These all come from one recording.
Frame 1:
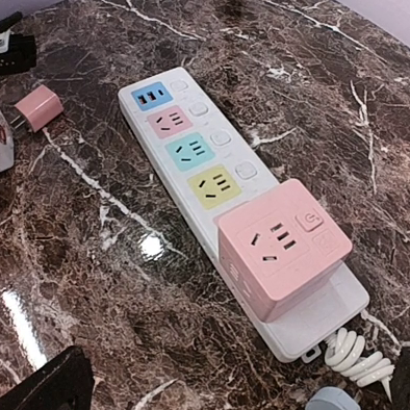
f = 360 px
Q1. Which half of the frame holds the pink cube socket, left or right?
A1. right

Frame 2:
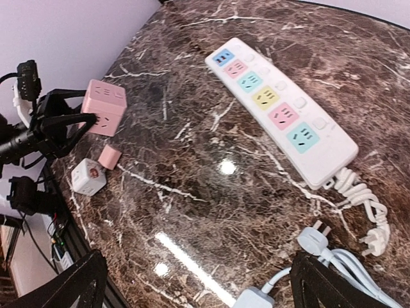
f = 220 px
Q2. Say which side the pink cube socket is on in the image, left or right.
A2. left

